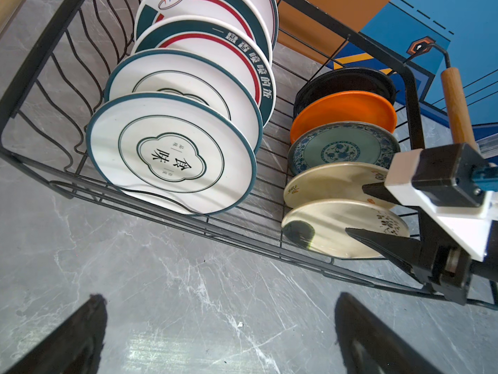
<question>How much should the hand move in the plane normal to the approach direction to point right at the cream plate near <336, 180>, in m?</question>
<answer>Right 0.156 m, down 0.060 m.</answer>
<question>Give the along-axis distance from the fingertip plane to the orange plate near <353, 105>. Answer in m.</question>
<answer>0.274 m.</answer>
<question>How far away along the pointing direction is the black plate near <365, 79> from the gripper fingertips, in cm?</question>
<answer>29.6 cm.</answer>
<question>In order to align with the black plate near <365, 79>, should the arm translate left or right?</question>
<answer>Right.</answer>
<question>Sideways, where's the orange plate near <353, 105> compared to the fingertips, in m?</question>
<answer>Right 0.191 m.</answer>
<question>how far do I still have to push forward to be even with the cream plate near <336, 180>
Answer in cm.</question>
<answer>21.1 cm.</answer>
